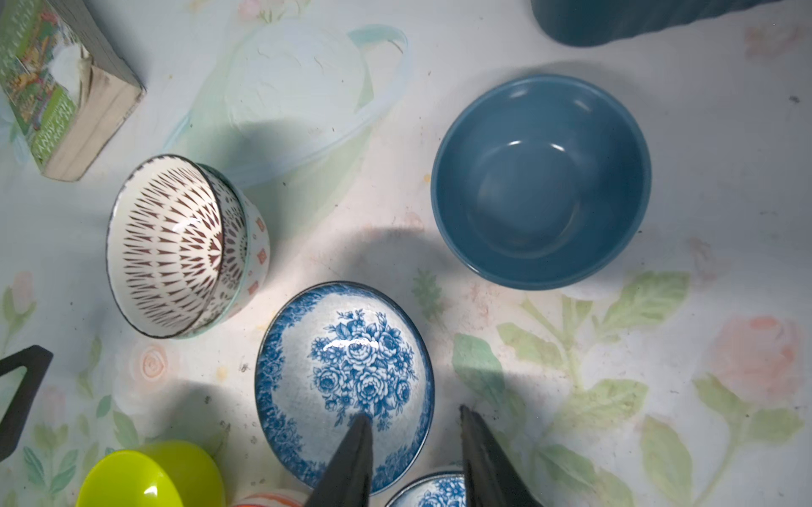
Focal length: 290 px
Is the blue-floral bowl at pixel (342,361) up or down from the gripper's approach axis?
Down
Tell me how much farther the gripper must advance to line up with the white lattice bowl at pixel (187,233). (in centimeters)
15 cm
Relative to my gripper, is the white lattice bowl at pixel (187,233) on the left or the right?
Left
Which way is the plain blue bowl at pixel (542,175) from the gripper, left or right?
Right
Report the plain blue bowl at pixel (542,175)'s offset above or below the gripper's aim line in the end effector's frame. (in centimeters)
Up 5 cm
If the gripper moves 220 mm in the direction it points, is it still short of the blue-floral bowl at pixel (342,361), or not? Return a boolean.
False
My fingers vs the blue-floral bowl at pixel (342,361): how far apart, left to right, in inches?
Left 2 in
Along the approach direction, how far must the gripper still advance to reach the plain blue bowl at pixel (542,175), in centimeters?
14 cm
